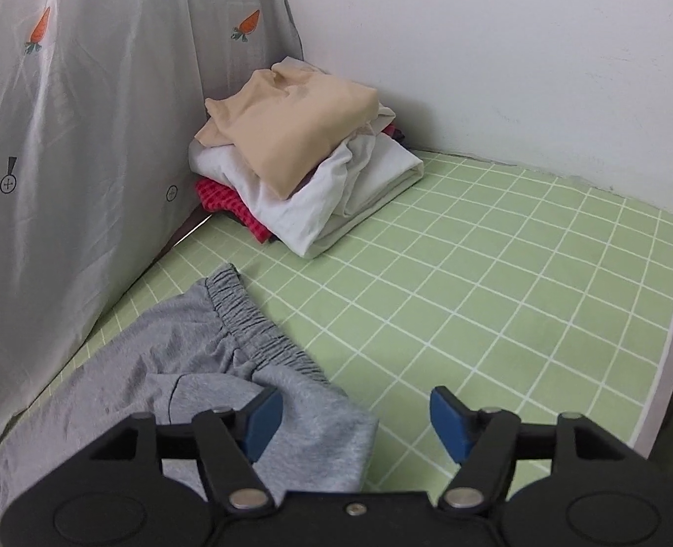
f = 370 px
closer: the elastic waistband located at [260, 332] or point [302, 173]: elastic waistband located at [260, 332]
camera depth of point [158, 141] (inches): 19.5
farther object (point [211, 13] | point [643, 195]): point [211, 13]
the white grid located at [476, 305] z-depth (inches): 11.7
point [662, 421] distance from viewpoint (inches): 6.3
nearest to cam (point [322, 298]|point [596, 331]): point [596, 331]
